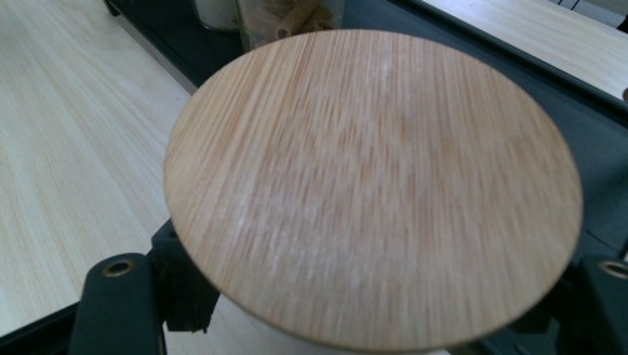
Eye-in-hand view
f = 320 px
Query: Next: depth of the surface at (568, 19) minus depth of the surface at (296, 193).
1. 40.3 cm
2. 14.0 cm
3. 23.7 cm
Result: 3
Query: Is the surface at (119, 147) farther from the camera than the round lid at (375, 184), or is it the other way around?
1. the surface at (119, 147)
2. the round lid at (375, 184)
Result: 1
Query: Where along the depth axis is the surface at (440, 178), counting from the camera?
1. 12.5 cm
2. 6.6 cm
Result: 2
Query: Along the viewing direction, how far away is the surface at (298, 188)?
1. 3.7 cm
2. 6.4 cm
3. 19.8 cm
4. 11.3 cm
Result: 2
